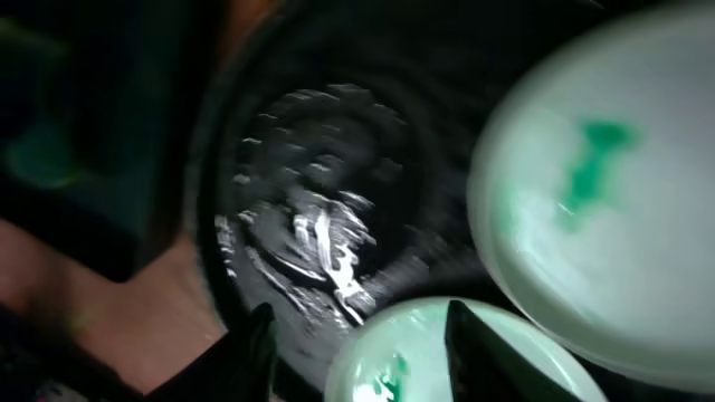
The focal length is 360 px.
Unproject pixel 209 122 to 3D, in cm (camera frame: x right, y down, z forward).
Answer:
(-10.6, -5.7, 26.4)

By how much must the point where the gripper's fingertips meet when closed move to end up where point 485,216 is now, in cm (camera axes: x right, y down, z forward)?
(8.0, -2.5, 12.5)

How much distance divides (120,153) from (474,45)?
288mm

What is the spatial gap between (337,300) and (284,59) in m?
0.17

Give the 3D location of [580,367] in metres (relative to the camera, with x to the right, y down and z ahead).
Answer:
(0.137, 0.102, 0.217)

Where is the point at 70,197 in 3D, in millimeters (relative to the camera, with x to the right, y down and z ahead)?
(-263, -2, 333)

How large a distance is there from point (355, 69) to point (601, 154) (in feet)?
0.49

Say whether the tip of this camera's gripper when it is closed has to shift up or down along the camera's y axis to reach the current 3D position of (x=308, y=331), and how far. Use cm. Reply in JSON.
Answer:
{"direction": "down", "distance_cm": 6.8}

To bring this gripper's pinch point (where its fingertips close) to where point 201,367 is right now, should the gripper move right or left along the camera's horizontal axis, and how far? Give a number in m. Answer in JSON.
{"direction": "left", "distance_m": 0.026}

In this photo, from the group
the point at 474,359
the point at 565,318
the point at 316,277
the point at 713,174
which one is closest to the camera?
the point at 474,359

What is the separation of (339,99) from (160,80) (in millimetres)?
145

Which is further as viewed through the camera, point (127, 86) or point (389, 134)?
point (127, 86)

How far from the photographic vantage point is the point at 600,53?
0.611 feet

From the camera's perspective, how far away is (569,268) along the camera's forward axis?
0.21 meters

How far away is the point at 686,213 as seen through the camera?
0.627ft

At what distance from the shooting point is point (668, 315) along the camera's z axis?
7.99 inches

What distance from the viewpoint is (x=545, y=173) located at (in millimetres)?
207

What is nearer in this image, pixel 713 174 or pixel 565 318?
pixel 713 174

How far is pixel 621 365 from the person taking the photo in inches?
8.05

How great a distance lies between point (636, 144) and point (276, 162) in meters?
0.22

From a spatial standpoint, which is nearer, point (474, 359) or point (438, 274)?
point (474, 359)

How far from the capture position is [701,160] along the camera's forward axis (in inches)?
7.20

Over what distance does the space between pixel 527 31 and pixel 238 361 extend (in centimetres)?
21.5

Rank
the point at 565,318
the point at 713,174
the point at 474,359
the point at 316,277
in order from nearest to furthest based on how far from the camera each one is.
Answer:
the point at 474,359, the point at 713,174, the point at 565,318, the point at 316,277

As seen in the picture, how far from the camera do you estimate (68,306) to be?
372 millimetres

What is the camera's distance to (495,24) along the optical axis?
0.20 meters

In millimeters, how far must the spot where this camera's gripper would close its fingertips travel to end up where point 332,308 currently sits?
185
